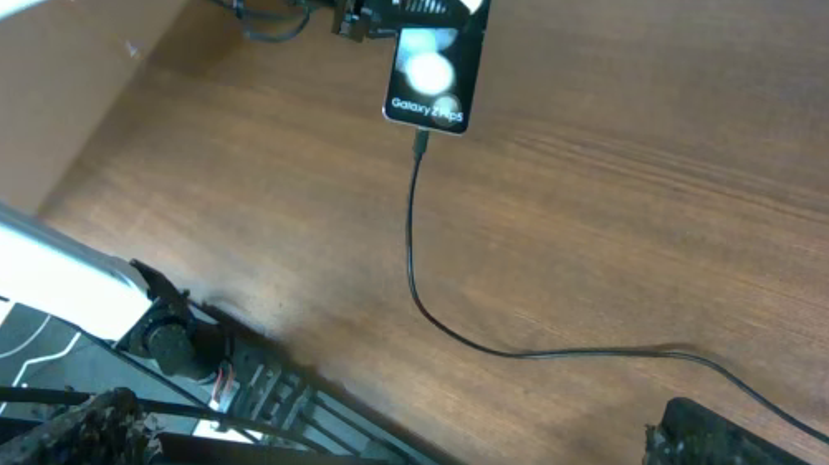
How far would my fingertips travel in a straight line to get to the phone?
A: 38.2 cm
B: 25.0 cm
C: 16.4 cm
Answer:
A: 38.2 cm
